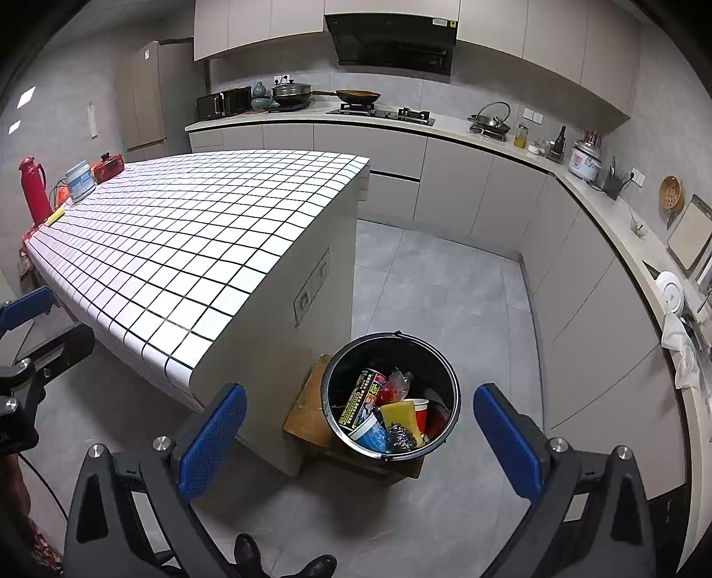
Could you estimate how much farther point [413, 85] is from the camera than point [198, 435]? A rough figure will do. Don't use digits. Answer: One thousand four hundred ninety-two millimetres
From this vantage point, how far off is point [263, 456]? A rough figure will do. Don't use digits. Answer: Five hundred thirty-three millimetres
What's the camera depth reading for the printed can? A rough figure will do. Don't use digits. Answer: Five hundred twelve millimetres
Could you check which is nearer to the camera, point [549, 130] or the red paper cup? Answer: The red paper cup
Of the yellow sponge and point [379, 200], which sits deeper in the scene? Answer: Point [379, 200]
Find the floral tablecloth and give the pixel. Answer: No floral tablecloth visible
